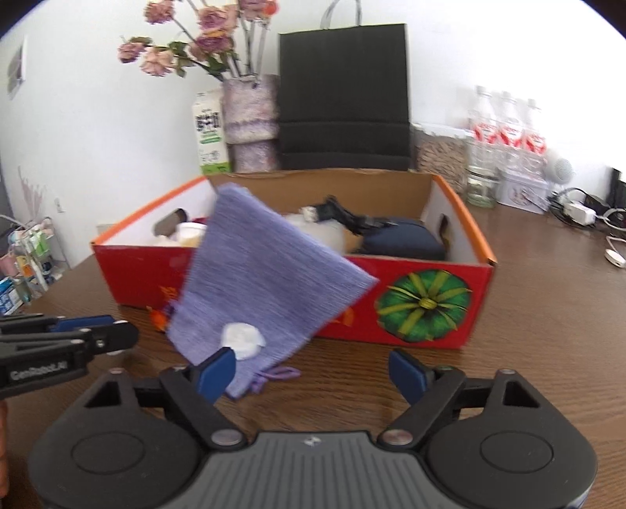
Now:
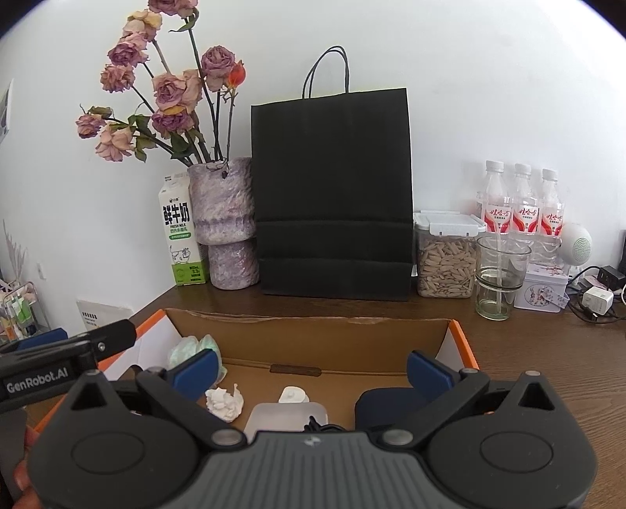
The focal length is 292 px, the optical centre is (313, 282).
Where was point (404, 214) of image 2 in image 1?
[403, 117]
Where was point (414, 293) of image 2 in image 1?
hidden
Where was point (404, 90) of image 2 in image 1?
[404, 25]
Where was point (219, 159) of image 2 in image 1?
[251, 74]
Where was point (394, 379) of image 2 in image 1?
hidden
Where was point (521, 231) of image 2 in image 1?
[507, 145]
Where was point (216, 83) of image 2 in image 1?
[251, 15]
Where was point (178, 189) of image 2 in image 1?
[210, 101]
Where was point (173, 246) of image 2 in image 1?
[204, 150]
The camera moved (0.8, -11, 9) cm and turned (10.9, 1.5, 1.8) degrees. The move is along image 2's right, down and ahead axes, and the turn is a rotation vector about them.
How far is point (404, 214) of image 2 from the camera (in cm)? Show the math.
Match in image 1: (403, 117)
Lens distortion: too large to triangulate
Estimated depth: about 39.7 cm
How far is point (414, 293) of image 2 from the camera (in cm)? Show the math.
Match in image 1: hidden, so can't triangulate
Estimated depth: about 46.6 cm
